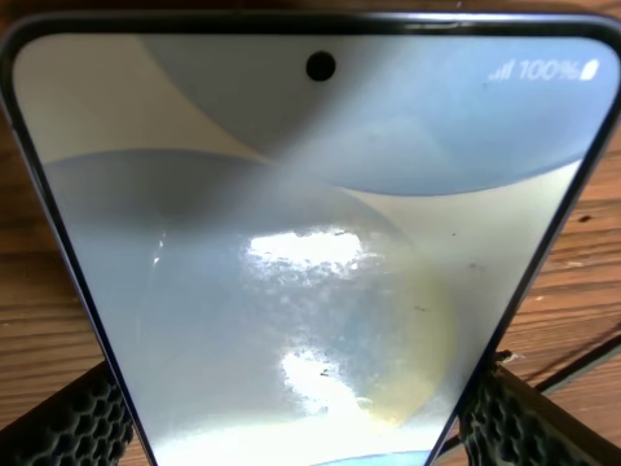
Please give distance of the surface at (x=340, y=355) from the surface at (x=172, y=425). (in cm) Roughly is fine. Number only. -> 4
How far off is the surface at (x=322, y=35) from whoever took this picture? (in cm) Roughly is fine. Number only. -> 5
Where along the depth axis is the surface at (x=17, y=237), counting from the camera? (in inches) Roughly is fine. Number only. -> 3
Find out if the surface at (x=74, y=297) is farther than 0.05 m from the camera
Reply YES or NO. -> YES
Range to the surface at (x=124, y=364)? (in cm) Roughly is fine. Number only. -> 7
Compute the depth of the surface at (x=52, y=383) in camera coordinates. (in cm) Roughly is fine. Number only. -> 10
